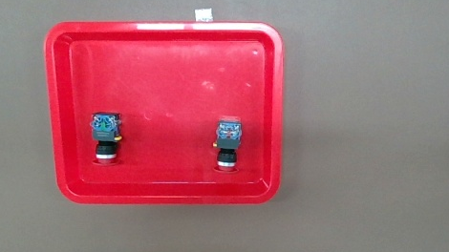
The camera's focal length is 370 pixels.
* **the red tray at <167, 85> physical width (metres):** 0.330
